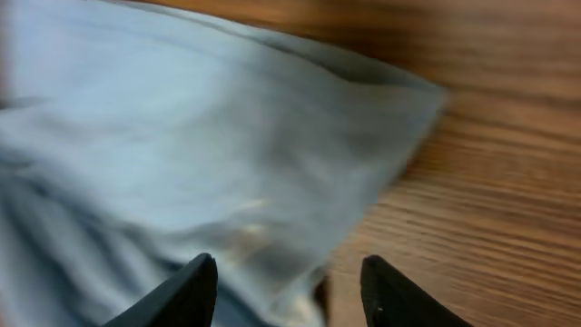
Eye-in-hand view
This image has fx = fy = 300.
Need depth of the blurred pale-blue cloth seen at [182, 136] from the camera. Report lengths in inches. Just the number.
5.5
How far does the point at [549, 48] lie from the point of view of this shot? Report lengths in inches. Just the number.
3.5
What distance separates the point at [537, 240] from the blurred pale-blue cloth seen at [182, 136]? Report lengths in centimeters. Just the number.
15.2
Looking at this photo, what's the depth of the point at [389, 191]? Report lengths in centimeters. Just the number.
12.0
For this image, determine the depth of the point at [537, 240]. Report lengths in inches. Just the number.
4.3
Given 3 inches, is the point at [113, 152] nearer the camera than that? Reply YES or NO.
NO
